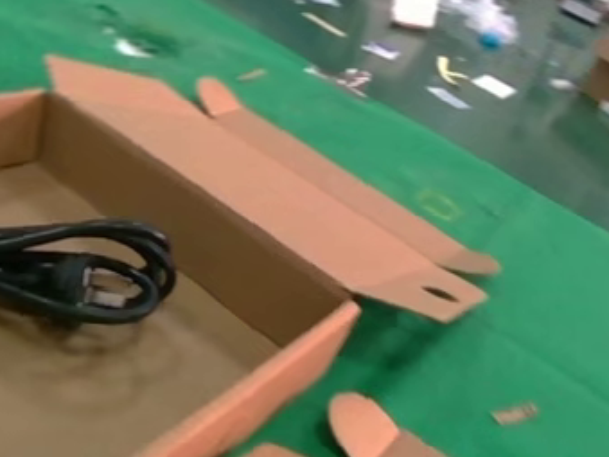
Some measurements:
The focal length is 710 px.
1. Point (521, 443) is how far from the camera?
15.3 inches
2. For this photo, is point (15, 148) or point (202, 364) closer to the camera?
Point (202, 364)
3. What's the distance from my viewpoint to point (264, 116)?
25.7 inches
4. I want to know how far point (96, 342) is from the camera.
14.1 inches
